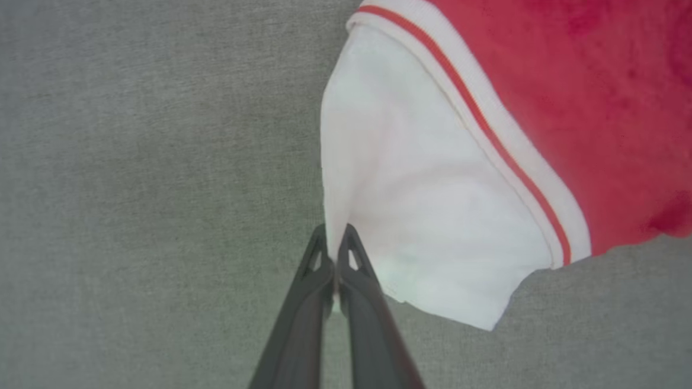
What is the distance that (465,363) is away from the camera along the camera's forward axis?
17.6cm

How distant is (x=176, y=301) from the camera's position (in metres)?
0.180

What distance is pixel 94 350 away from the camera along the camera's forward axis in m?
0.186

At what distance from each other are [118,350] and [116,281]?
0.047 m

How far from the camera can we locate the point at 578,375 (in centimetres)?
17.6

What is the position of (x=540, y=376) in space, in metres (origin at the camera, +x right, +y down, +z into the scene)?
(0.117, 0.110, 0.176)

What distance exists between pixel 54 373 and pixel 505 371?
0.295 metres

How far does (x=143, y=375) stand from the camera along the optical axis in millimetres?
185

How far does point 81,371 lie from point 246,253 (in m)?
0.149

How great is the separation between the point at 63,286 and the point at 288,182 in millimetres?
166

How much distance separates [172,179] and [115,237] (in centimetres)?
5.5

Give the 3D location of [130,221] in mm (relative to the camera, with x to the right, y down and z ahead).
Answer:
(-135, 17, 177)

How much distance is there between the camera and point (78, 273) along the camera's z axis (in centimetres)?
18.3

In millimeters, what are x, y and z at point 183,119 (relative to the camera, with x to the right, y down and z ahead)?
(-97, -45, 169)

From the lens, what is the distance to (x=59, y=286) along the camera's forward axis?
0.593ft

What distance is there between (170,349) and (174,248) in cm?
6.6

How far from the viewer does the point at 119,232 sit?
0.177 meters

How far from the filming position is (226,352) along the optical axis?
0.181 meters
